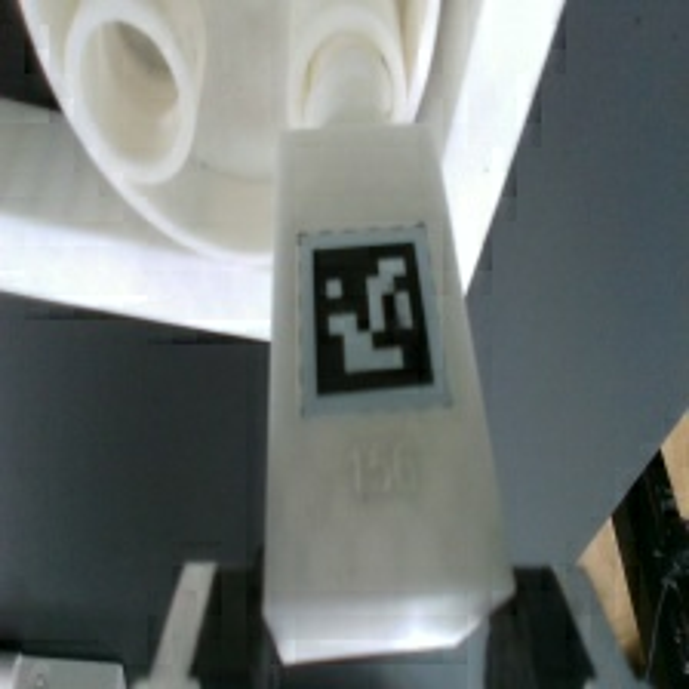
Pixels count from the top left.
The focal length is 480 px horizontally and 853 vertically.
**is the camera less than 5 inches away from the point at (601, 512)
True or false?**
false

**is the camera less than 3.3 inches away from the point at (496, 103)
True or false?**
false

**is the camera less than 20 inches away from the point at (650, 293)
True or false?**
true

